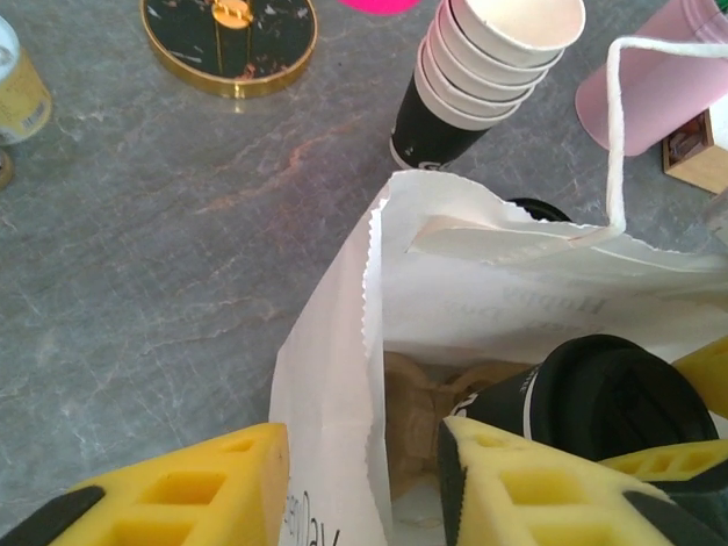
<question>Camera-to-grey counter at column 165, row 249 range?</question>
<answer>35.2 centimetres</answer>
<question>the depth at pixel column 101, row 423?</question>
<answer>30.6 centimetres</answer>
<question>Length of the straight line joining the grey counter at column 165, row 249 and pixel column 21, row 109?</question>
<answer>14.1 centimetres</answer>
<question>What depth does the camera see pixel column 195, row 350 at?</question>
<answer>33.6 centimetres</answer>
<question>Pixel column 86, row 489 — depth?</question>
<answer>6.4 centimetres</answer>
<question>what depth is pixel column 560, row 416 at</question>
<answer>18.5 centimetres</answer>
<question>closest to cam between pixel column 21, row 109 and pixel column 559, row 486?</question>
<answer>pixel column 559, row 486</answer>
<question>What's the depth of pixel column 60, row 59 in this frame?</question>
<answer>37.6 centimetres</answer>
